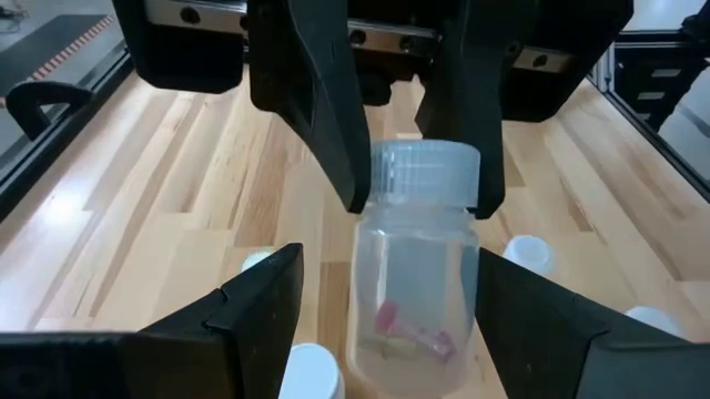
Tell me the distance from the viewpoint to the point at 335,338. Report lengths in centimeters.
27.6 centimeters
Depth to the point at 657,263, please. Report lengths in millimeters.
321 millimeters
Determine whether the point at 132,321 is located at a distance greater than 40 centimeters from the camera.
No
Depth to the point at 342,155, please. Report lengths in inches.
3.7 inches
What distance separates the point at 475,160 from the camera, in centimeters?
9.4 centimeters
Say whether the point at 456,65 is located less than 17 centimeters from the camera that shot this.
Yes
